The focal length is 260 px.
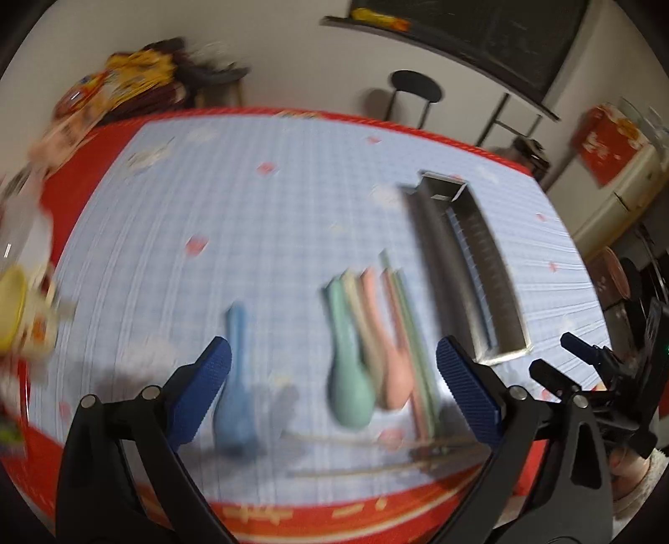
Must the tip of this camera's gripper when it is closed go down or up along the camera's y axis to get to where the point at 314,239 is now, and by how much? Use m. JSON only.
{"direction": "up", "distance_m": 0.069}

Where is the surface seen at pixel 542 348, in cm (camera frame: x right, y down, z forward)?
(31.5, 12.2, 28.1)

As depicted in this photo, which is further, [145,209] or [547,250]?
[547,250]

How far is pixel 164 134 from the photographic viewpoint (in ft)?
1.214

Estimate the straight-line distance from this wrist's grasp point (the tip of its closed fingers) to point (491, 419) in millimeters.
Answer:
88

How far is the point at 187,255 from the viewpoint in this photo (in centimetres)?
25.8

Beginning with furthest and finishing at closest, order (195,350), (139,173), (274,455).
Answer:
(139,173) → (195,350) → (274,455)

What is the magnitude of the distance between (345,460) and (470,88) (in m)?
1.562

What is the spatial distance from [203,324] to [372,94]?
1.277m

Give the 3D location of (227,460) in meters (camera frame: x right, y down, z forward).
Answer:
(-0.094, 0.168, 0.164)

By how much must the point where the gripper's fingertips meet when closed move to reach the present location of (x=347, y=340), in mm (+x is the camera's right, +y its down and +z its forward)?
(13, 36, 114)

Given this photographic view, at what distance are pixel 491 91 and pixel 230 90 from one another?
1.357 metres

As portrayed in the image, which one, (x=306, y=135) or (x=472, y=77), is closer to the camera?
(x=306, y=135)

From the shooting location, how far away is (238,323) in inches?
9.12

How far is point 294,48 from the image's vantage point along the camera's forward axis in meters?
0.822

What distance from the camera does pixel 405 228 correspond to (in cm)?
34.2

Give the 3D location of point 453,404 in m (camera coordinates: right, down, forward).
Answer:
(0.127, 0.145, 0.226)

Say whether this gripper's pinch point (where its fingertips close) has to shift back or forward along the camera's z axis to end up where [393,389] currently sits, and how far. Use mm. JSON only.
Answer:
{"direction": "forward", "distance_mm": 77}

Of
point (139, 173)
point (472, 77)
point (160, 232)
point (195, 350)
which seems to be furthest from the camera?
point (472, 77)

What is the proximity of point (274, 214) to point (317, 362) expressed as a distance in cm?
18.5

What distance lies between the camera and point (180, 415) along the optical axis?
61mm

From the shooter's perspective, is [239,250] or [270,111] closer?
[239,250]

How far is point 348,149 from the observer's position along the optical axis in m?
0.421

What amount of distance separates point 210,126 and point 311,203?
0.944 feet

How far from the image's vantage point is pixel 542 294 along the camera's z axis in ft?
1.106

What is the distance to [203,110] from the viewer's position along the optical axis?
17.03 inches

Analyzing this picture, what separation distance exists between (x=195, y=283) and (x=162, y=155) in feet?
0.890
